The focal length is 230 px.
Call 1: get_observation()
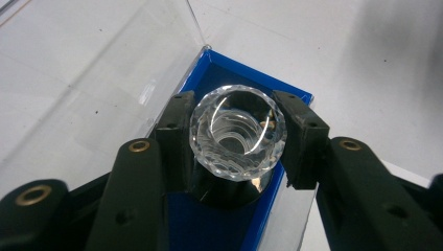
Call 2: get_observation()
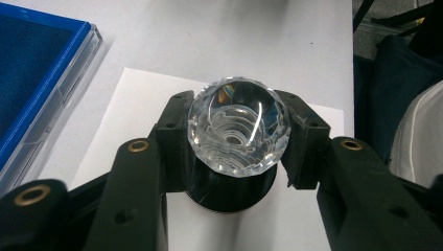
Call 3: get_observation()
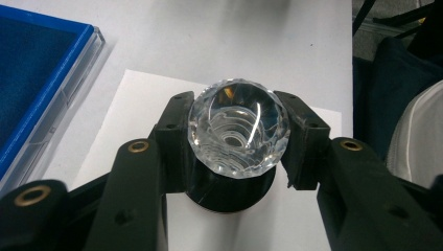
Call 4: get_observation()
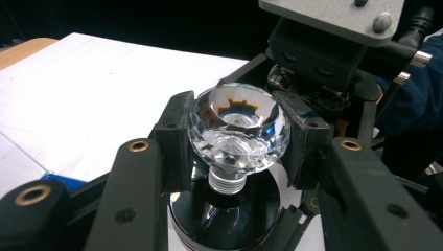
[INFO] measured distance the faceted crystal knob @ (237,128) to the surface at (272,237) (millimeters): 60
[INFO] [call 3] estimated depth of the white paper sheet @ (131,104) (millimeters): 147
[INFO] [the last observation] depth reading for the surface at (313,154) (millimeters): 76
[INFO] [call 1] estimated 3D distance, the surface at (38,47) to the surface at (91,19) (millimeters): 45
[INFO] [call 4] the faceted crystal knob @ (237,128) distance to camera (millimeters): 76
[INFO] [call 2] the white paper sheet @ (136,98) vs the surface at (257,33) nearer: white paper sheet @ (136,98)
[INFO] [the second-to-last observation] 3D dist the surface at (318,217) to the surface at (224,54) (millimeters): 123
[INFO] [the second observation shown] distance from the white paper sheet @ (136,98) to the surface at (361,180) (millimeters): 130
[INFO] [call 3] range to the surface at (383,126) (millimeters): 212
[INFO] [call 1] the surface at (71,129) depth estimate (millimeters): 150
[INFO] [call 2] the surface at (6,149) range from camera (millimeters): 113
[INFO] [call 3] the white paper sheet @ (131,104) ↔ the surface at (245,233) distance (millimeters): 104
